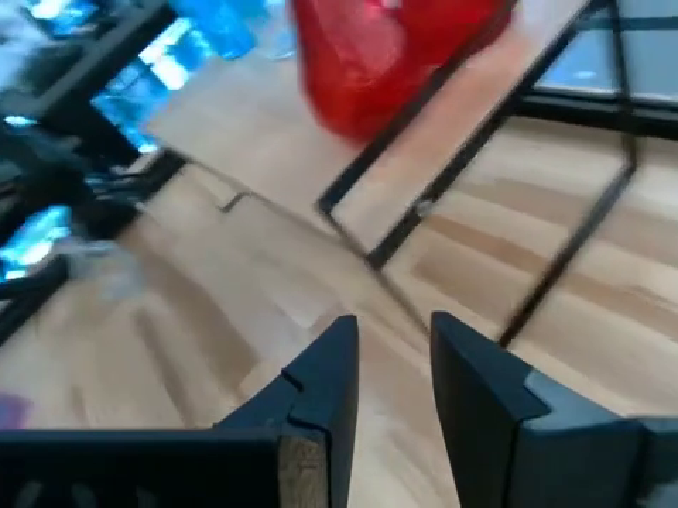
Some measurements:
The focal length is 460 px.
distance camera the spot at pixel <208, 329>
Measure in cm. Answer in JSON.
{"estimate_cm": 46.7}
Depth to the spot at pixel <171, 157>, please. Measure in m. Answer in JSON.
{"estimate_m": 0.763}
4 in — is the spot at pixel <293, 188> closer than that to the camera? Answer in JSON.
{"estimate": false}
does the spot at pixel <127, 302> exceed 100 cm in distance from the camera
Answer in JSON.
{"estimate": false}
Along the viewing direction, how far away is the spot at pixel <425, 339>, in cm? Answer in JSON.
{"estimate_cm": 33.1}
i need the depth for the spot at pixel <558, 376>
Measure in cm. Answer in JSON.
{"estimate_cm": 26.9}
